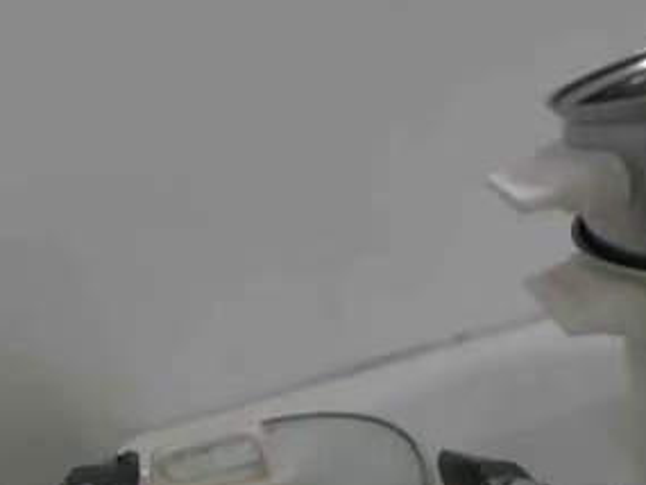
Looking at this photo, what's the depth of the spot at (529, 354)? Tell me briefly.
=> Looks like 64.8 cm.
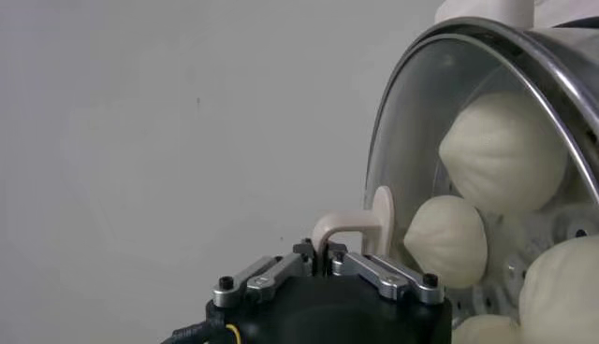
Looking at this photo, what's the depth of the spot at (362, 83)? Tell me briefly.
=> Looks like 49.7 cm.
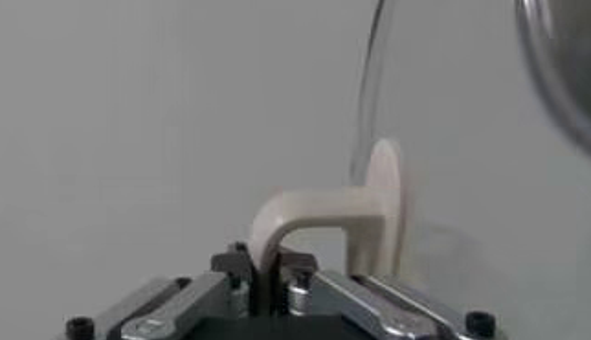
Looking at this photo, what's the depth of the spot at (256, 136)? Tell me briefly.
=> Looks like 58.5 cm.
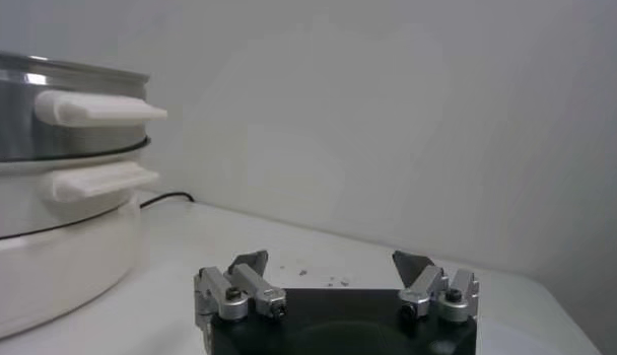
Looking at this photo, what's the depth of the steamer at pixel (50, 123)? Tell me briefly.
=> Looks like 24.4 cm.
